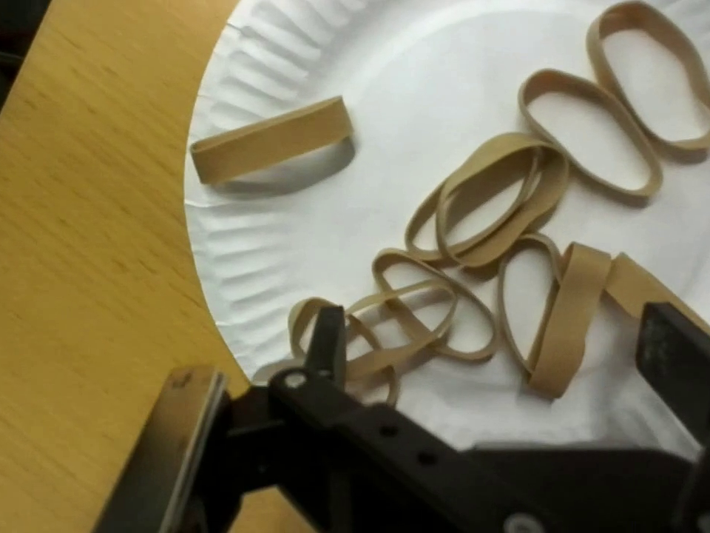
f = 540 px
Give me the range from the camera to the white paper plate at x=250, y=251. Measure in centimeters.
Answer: 21.2 centimeters
